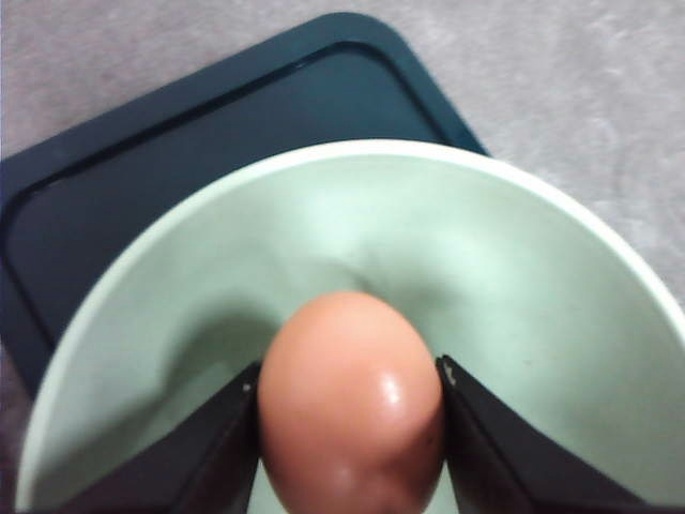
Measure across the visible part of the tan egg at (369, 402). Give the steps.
Physical span ≈ 3.9 cm
Edges: (258, 402), (441, 402)
Span in pixels = 441 − 258 = 183 px
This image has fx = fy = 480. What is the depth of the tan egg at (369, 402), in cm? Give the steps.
Distance = focal length × physical span ÷ span in pixels = 480 × 3.9 ÷ 183 = 10.2 cm
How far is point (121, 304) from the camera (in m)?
0.101
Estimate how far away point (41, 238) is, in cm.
15.3
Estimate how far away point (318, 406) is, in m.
0.095
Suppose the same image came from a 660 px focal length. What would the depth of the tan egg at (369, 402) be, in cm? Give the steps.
Distance = focal length × physical span ÷ span in pixels = 660 × 3.9 ÷ 183 = 14.1 cm
